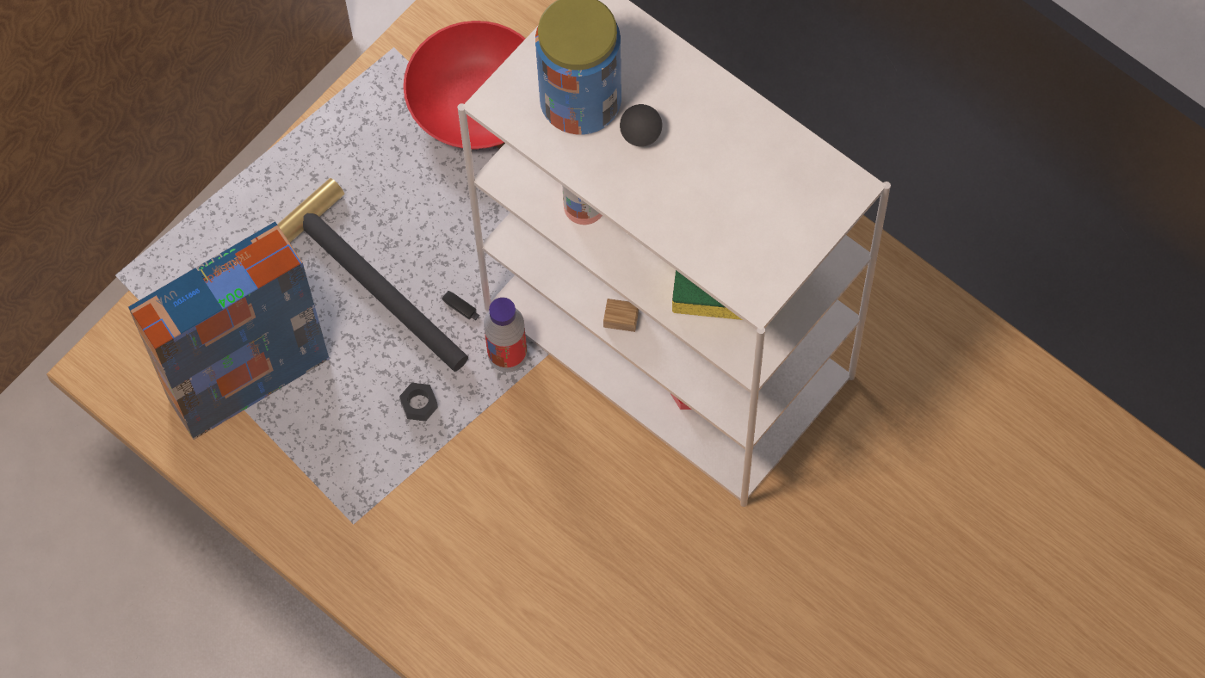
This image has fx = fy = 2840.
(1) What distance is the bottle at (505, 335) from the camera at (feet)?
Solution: 10.6 feet
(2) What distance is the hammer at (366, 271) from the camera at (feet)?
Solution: 11.0 feet
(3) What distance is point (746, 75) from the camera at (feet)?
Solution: 12.0 feet
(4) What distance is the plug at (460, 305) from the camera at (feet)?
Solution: 11.0 feet
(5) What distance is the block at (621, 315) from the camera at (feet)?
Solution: 10.3 feet
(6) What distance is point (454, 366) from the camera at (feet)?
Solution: 10.9 feet
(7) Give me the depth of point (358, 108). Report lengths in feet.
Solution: 11.4 feet
